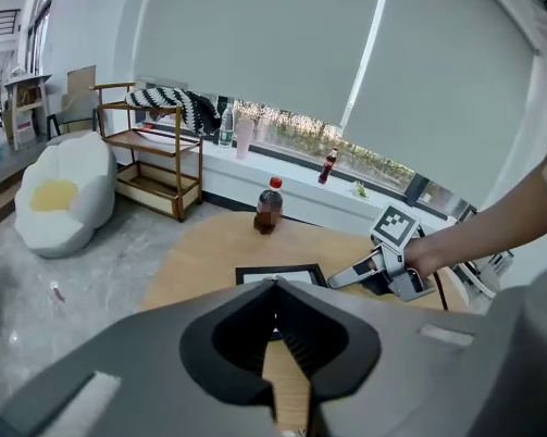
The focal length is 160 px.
nearer item, pixel [182, 164] vs pixel [244, 216] = pixel [244, 216]
camera-to-pixel [372, 216] distance (inches) = 41
distance between pixel [361, 237] and pixel [156, 269] (inches) = 38
